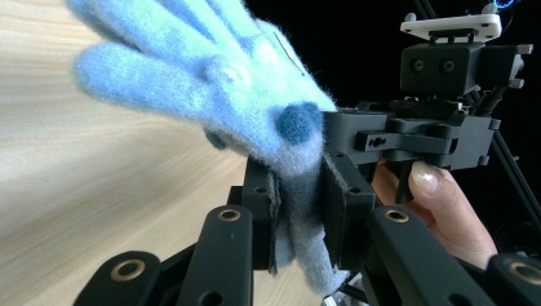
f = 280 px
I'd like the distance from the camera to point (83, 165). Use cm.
Close to 18.0 cm.
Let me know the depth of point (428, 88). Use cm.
Depth: 18.1 cm.
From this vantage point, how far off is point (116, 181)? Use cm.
19.3 cm from the camera.
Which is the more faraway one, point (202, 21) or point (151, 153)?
That would be point (151, 153).
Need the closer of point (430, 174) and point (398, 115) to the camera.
Point (430, 174) is nearer.
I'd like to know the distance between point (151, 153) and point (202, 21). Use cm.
Best guess: 17.0 cm.
